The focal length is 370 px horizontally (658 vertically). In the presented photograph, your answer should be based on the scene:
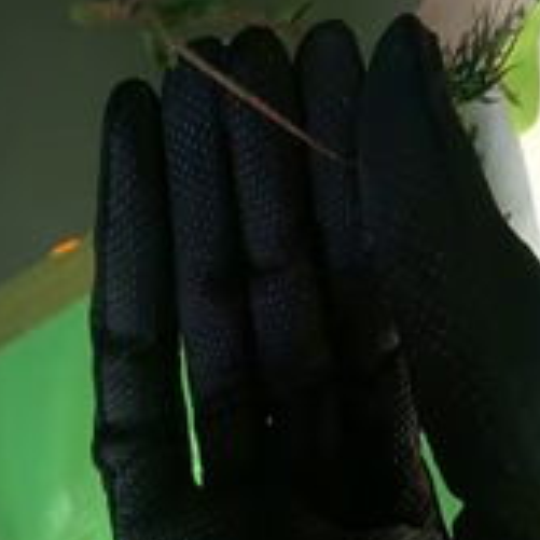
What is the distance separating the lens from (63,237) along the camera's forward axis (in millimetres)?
278

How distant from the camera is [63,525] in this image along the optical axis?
114.2cm

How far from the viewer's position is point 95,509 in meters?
1.154

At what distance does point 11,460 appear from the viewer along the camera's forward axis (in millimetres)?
1146

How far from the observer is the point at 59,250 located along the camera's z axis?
289 mm

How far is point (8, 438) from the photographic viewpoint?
1.149 metres

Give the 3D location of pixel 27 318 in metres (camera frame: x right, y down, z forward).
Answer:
(-0.234, 0.027, 0.367)

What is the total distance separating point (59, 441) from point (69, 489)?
0.090 meters

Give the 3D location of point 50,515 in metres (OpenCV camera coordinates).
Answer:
(-0.674, 0.426, 1.141)

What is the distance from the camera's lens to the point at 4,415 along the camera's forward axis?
3.778ft

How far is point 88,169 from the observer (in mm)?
232
